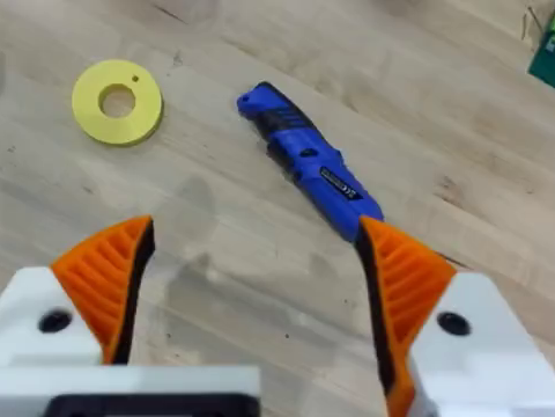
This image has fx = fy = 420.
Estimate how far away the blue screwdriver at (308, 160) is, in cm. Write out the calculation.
Physical size ~ 5.0 cm
Endpoints: (290, 176), (328, 143)
Apparent size = sqrt((328 - 290)**2 + (176 - 143)**2) = 50 px
Depth = focal length * physical size / apparent size = 420 * 5.0 / 50 = 42.0 cm
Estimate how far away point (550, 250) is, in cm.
48.8
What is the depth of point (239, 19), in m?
0.477
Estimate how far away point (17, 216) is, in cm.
41.9
